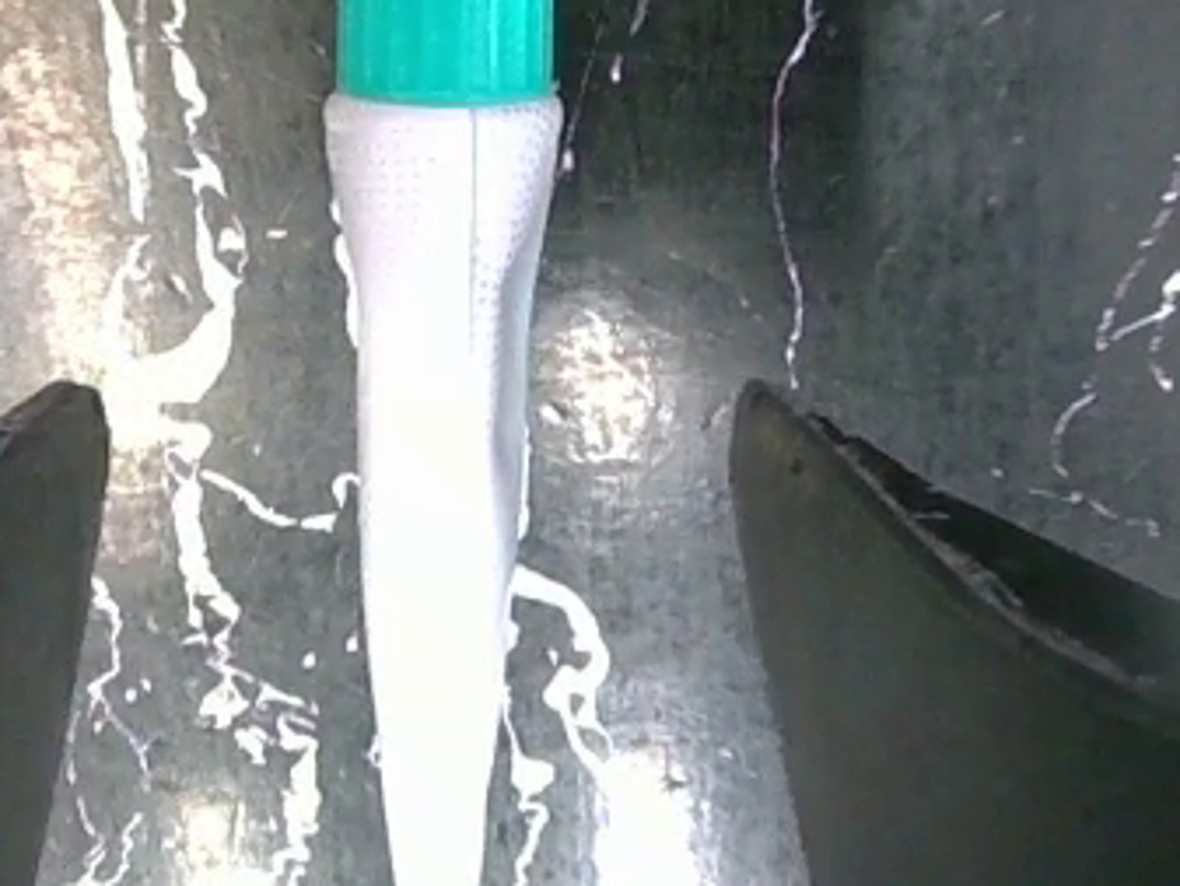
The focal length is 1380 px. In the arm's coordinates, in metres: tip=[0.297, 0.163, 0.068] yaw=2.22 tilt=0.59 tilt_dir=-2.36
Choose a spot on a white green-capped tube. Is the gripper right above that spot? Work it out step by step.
White green-capped tube: at (449, 376)
Going straight down, the gripper lands at: (447, 336)
Gap right in the image ~ 0.000 m
Gap up in the image ~ -0.006 m
Image right, in the arm's axes = (cos(yaw), sin(yaw)) = (cos(2.22), sin(2.22)) = (-0.605, 0.797)
Image up, in the arm's axes = (-sin(yaw), cos(yaw)) = (-0.797, -0.605)
Move = gap right * image right + gap up * image up = 0.000 * (-0.605, 0.797) + (-0.006) * (-0.797, -0.605) = (0.005, 0.004) m
Target = tip + move = (0.297, 0.163) + (0.005, 0.004) = (0.302, 0.167) m
Distance to move = sqrt(0.005**2 + 0.004**2) = 0.006 m
Lined up (within 0.02 m)? 0.006 < 0.02, so yes
